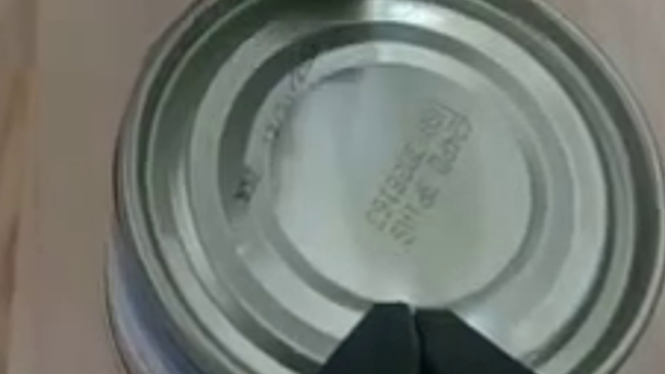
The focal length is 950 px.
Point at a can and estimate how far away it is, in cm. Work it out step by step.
Location: (389, 148)
Endpoints: (114, 244), (649, 131)
Span in pixels = sqrt((649 - 114)**2 + (244 - 131)**2) = 547 px
True span ~ 7.6 cm
Distance from the camera = focal length * true span / span in pixels = 950 * 7.6 / 547 = 13.2 cm
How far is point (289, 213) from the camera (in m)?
0.123
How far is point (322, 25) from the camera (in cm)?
13.4
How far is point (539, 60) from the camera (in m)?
0.138
